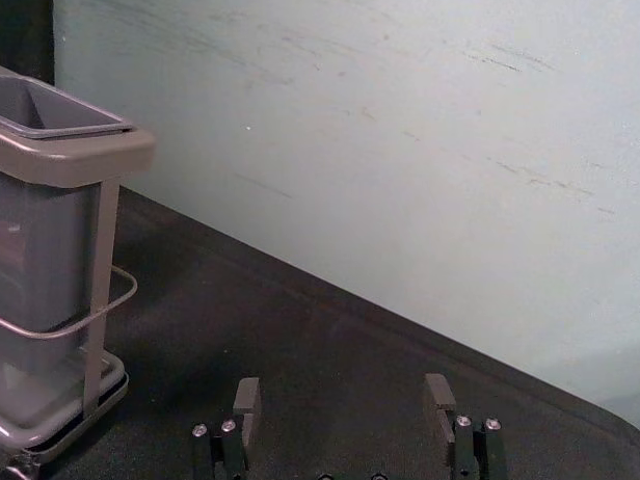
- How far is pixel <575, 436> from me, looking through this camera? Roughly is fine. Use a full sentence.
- Pixel <575, 436> lies at roughly 35 cm from the camera.
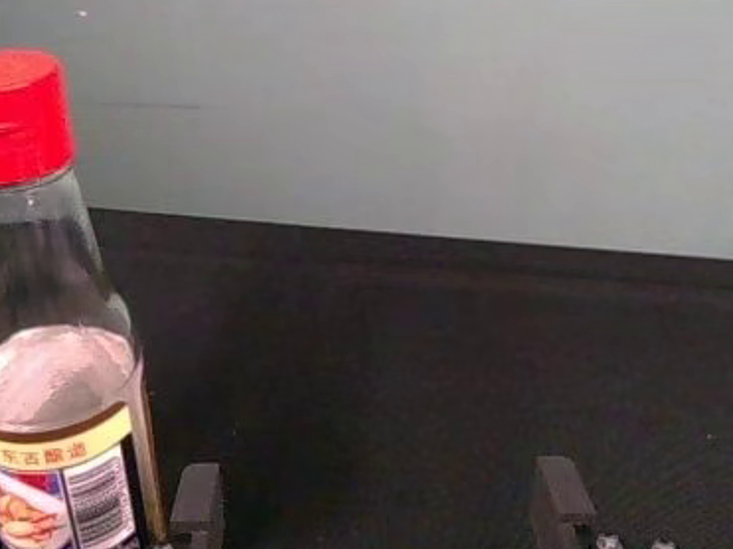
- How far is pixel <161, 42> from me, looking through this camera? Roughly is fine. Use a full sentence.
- Pixel <161, 42> lies at roughly 71 cm from the camera.
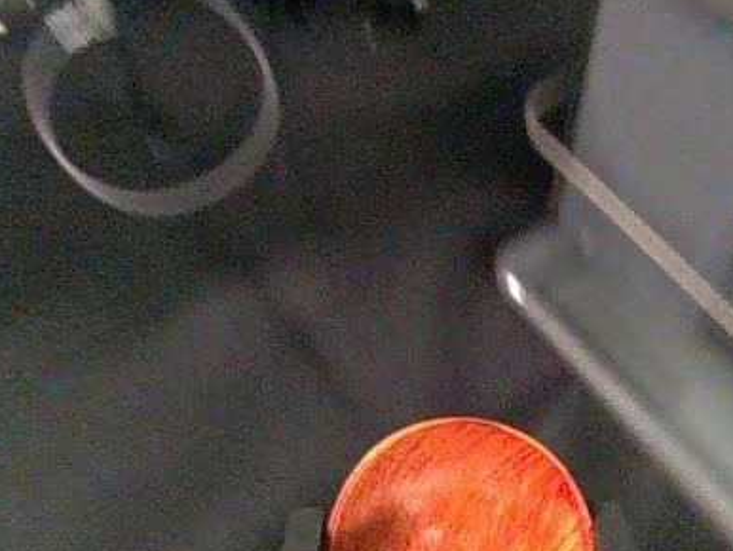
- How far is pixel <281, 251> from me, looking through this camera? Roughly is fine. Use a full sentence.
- Pixel <281, 251> lies at roughly 30 cm from the camera.
